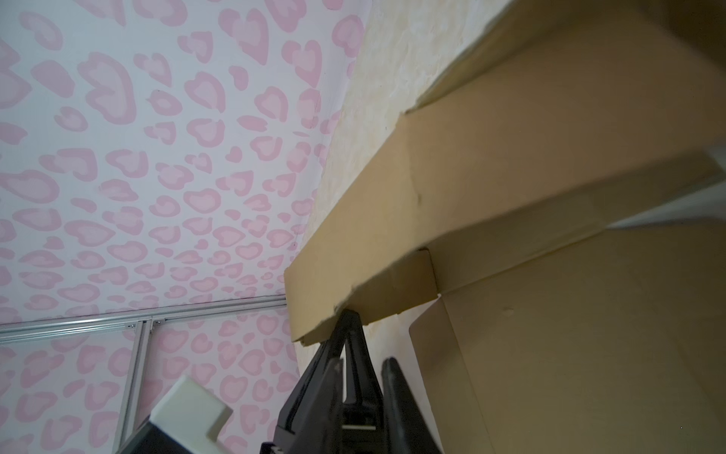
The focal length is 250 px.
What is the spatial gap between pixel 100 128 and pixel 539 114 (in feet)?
2.047

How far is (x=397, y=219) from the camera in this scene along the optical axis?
0.093 m

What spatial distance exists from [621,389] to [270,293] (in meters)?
0.888

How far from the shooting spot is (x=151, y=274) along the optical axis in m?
0.668

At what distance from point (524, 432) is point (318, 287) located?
0.634ft

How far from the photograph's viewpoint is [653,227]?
0.144 meters

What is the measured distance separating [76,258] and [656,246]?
911mm

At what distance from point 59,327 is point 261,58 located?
2.658 feet

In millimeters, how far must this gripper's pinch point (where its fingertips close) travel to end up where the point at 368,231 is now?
51

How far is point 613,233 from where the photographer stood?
0.516 feet

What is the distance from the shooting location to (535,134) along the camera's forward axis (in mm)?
71

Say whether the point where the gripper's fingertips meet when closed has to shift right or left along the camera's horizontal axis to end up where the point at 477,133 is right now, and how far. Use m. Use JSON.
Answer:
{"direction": "right", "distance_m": 0.037}

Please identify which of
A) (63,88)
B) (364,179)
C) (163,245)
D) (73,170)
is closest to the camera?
(364,179)

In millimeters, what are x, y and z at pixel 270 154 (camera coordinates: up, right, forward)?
(152, -199, 559)

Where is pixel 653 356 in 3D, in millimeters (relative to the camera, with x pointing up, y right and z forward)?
(-67, 163, 141)

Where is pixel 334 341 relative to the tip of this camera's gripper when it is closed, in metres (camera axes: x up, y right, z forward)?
(-0.024, -0.017, 0.084)

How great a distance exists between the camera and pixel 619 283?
0.154m

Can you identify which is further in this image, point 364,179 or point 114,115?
point 114,115

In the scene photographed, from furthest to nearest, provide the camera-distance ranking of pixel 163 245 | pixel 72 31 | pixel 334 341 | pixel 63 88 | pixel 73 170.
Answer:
pixel 163 245, pixel 73 170, pixel 63 88, pixel 72 31, pixel 334 341

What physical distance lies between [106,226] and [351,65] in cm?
60.6

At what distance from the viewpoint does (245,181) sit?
1.908 ft

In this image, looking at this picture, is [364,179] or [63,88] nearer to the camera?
[364,179]

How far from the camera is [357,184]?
4.66 inches

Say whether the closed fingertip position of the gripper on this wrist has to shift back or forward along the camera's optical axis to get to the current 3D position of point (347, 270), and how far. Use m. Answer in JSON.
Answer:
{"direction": "forward", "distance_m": 0.027}

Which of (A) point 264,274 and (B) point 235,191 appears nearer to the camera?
(B) point 235,191

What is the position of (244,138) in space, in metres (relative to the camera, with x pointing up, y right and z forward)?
(0.171, -0.237, 0.518)

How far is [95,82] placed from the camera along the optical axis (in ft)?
1.284
